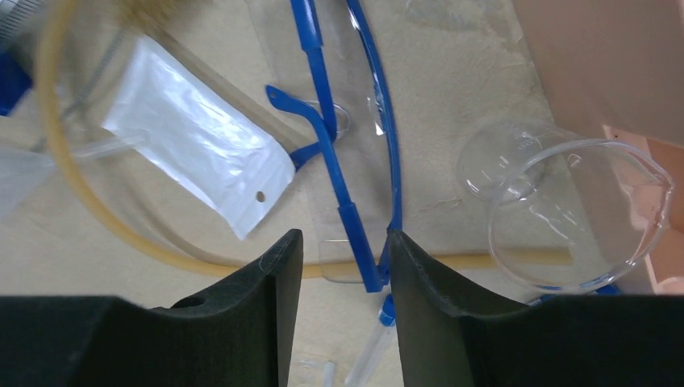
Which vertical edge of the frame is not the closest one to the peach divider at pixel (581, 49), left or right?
left

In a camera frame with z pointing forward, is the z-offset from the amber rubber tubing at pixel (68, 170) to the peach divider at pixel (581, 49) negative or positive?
negative

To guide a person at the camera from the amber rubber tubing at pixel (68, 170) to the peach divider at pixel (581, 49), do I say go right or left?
right

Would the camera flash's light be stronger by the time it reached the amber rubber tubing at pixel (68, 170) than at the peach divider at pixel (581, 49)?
no

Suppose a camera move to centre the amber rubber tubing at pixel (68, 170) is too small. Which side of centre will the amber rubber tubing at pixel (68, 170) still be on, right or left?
left

